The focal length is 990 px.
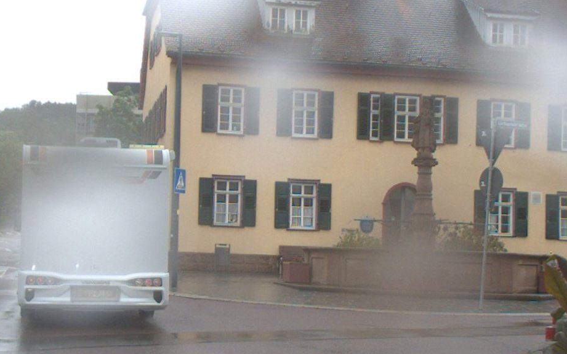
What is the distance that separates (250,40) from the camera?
35.1m

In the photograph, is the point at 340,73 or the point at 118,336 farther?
the point at 340,73

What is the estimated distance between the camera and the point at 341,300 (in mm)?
20788

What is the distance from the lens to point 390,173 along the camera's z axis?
3567 centimetres

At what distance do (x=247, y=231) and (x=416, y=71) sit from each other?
8.05 meters

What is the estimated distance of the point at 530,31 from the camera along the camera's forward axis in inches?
207

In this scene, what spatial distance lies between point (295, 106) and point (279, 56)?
1757 millimetres

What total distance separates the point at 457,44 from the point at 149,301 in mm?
25425

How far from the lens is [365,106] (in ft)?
117

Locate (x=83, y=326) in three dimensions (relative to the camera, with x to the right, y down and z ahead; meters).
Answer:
(-2.90, 2.06, 14.18)

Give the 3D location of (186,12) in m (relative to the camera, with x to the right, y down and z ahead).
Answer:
(-3.52, -5.73, 36.33)

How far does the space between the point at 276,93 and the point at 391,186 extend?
16.9 ft

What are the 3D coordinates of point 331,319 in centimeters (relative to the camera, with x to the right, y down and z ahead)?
(81, 230, 1686)

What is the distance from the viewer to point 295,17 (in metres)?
36.4

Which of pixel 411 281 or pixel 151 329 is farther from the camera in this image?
pixel 411 281

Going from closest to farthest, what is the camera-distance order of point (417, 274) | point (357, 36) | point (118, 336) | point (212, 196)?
point (118, 336) < point (417, 274) < point (212, 196) < point (357, 36)

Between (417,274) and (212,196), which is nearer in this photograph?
(417,274)

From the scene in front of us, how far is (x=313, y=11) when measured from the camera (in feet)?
120

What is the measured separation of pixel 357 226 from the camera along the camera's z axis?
116ft

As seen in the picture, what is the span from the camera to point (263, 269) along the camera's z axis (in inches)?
1349

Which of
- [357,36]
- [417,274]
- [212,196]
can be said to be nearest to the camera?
[417,274]

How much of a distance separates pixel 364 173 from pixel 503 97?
584cm

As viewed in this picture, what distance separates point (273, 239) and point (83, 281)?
2053 cm
